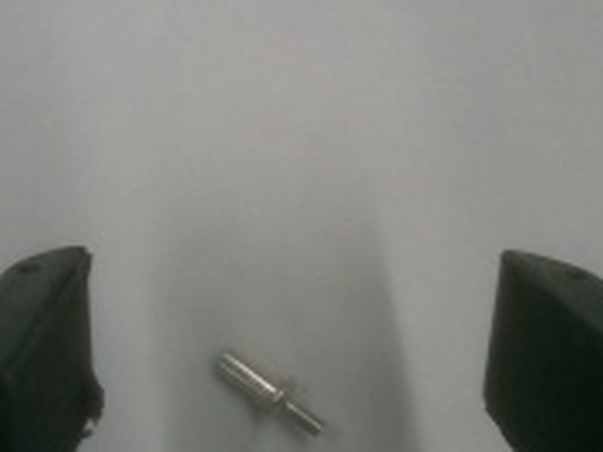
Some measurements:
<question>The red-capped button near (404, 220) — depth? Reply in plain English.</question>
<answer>I can't spot any red-capped button.</answer>
<question>Is a small metal pin in the frame? Answer yes or no.</question>
<answer>Yes.</answer>
<question>Point to a white tabletop, then give the depth in inches.</question>
<answer>(271, 48), 5.5 in</answer>
